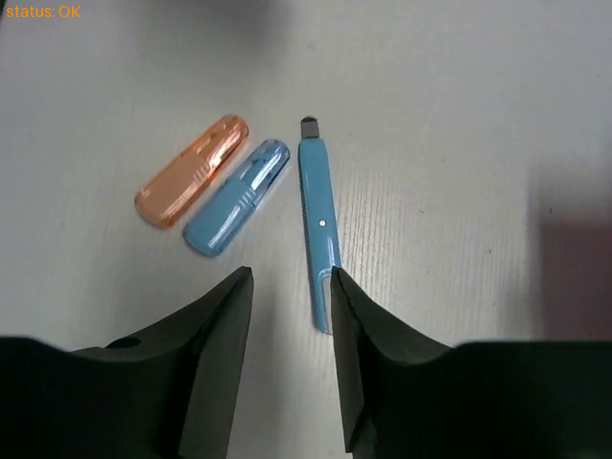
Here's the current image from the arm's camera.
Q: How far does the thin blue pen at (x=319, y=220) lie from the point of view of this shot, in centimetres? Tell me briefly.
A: Somewhere near 23.5 centimetres.
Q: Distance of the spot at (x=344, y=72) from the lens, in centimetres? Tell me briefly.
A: Roughly 26.1 centimetres.
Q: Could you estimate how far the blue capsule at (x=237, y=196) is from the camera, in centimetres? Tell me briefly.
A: That's 22.7 centimetres.
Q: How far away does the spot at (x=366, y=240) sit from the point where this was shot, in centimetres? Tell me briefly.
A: Somewhere near 24.4 centimetres.
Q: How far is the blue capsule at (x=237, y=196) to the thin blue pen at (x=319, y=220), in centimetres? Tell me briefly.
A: That's roughly 5.3 centimetres.
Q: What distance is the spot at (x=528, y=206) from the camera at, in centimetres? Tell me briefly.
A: About 26.1 centimetres from the camera.
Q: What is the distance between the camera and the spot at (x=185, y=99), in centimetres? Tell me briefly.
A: Approximately 24.6 centimetres.
